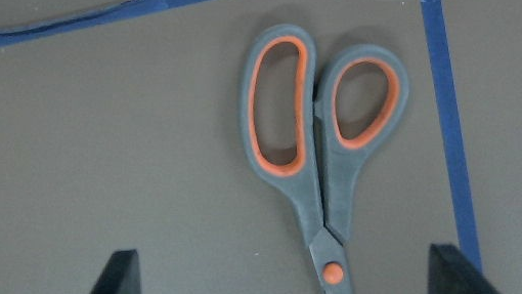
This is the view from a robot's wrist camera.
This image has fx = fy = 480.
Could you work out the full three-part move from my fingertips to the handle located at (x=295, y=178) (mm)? Right by 10 mm; up by 9 mm; forward by 60 mm
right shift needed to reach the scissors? Yes
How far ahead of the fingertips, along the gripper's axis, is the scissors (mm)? Around 63 mm
